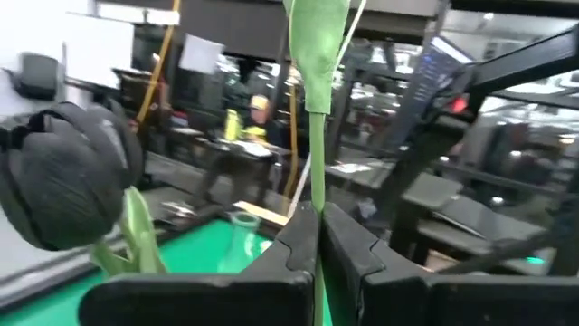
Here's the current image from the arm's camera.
1. Okay, the point at [376, 14] versus the point at [161, 105]: which one's closer to the camera?
the point at [161, 105]
2. Farther one, the point at [288, 311] or the point at [22, 54]?
the point at [22, 54]
3. Is the camera closer to the point at [391, 15] than to the point at [275, 162]? Yes or no?
no
4. please estimate depth for the point at [317, 17]
(in feet)
approx. 0.3 feet
5. Roughly how far is the point at [161, 105] from the point at [317, 17] in the actual scene? (in feet)
approx. 7.9 feet
